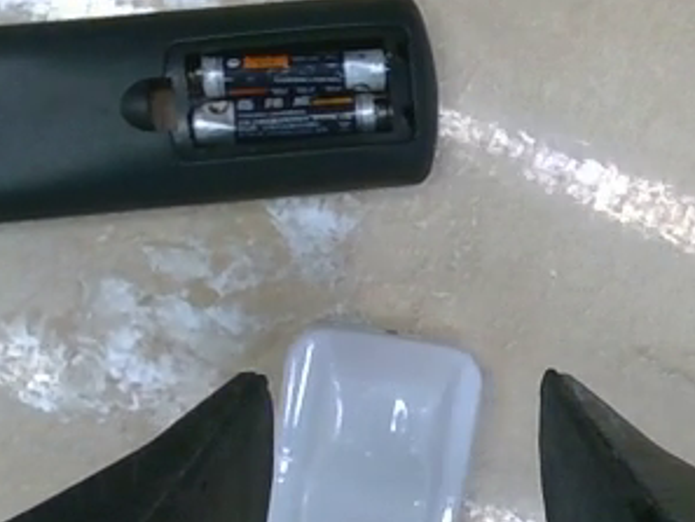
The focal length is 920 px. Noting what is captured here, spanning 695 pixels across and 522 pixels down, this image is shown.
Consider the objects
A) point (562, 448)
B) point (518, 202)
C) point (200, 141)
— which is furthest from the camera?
point (518, 202)

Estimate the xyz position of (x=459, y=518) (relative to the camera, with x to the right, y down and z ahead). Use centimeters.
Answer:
(3.0, 6.9, 24.4)

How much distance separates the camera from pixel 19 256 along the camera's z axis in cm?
23.8

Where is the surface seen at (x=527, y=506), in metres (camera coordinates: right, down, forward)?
(0.049, 0.066, 0.244)

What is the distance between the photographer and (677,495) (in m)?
0.091

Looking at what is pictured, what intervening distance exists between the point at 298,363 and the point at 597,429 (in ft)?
0.391

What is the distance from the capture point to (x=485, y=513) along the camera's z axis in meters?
0.244

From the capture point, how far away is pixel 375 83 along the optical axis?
0.711 ft

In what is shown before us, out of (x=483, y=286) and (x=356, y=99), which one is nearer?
(x=356, y=99)

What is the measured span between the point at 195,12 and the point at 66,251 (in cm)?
6.8

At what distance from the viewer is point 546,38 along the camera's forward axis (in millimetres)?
236

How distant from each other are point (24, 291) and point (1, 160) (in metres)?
0.036

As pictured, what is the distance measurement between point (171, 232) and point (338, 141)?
0.168ft

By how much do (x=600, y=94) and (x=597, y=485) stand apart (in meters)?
0.158

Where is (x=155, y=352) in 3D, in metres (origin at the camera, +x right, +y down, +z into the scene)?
(-0.049, 0.023, 0.240)

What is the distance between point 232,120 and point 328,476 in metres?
0.087

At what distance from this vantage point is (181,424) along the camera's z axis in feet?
0.394

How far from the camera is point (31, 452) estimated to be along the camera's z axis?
9.48 inches

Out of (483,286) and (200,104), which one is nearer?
(200,104)

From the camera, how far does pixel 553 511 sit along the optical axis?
13.2 cm

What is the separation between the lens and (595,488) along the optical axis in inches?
3.99

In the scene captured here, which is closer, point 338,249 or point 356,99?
point 356,99

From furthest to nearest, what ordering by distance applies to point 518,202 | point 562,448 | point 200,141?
point 518,202 → point 200,141 → point 562,448
